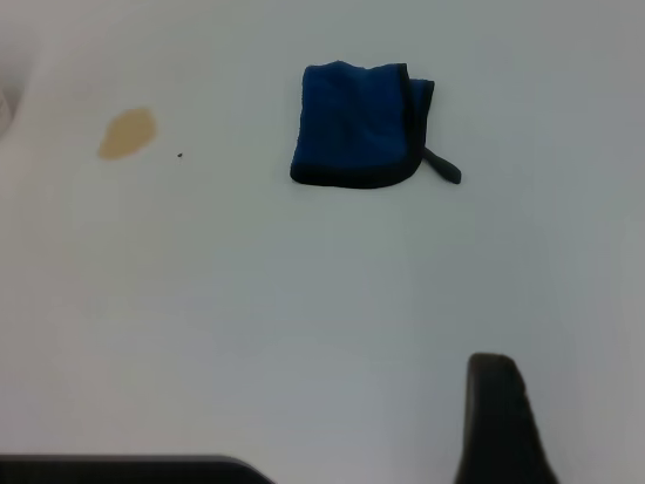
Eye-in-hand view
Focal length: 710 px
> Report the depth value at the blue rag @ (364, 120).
59.1 centimetres
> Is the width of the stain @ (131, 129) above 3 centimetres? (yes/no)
Yes
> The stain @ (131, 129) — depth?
61.6 centimetres
